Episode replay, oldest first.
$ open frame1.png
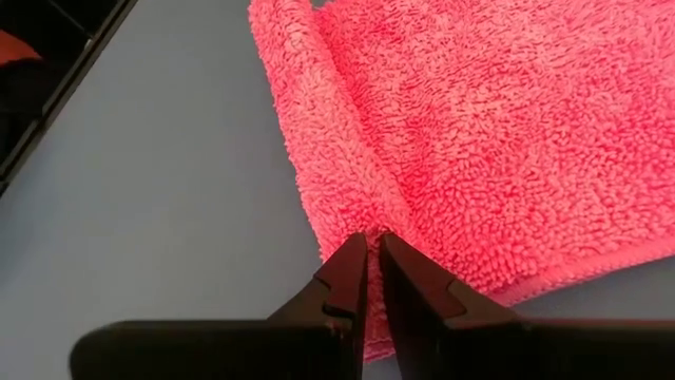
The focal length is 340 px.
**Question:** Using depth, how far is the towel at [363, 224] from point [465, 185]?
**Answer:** About 40 millimeters.

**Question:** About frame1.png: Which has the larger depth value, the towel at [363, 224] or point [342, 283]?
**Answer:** The towel at [363, 224].

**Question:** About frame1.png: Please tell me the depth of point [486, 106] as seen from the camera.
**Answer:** About 130 millimeters.

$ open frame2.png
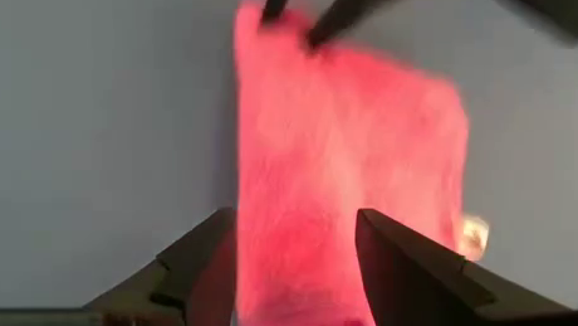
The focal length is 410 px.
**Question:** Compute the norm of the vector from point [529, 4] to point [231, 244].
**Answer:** About 156 millimeters.

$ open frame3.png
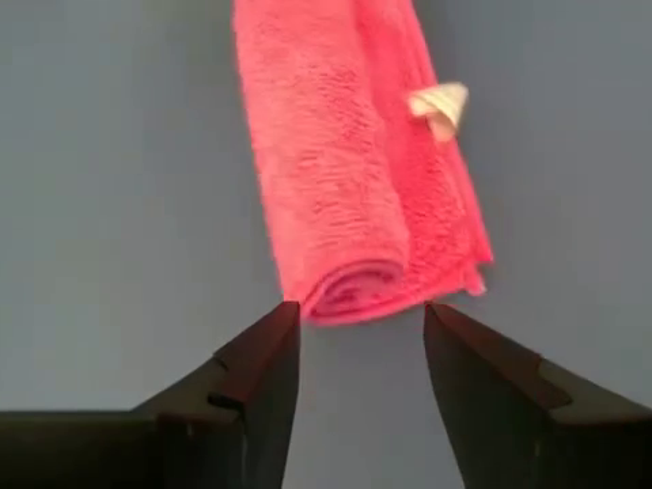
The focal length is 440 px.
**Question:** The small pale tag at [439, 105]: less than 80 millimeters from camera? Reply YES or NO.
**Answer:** NO.

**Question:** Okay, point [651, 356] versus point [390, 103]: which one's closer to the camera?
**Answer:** Point [651, 356].

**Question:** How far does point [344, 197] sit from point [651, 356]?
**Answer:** About 105 millimeters.

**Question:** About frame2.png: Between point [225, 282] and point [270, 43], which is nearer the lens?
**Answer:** Point [225, 282].

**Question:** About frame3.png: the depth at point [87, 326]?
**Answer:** About 212 millimeters.

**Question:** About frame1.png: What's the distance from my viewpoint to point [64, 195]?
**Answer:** About 185 millimeters.

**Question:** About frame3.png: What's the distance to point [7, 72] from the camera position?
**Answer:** About 279 millimeters.

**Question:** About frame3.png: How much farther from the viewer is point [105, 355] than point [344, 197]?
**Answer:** About 71 millimeters.

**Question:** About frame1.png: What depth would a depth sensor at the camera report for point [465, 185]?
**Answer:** About 122 millimeters.

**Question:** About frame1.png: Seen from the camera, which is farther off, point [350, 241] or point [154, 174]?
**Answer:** Point [154, 174].

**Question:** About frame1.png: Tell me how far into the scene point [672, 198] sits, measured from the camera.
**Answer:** About 107 millimeters.

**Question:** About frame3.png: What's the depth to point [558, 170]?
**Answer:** About 153 millimeters.

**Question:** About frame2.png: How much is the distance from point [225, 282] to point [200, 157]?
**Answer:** About 94 millimeters.

